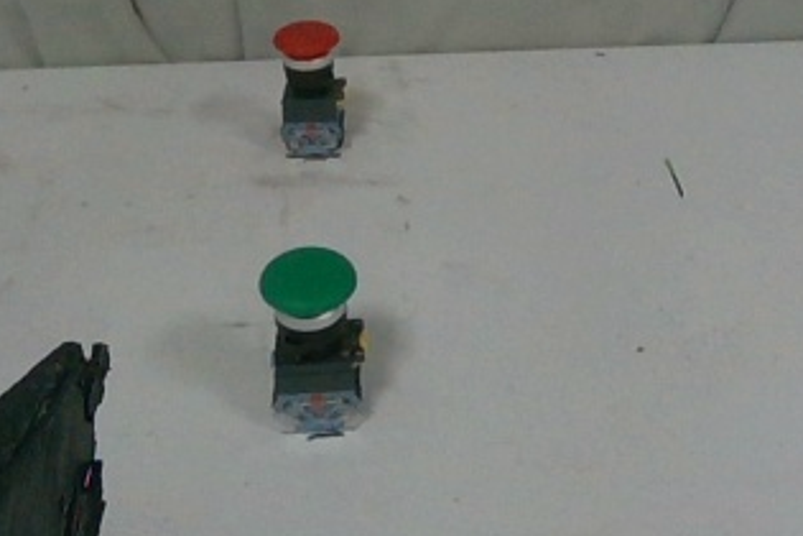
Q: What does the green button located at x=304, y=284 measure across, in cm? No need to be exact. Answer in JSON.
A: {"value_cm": 4}
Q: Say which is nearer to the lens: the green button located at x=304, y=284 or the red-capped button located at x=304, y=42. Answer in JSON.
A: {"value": "green button"}
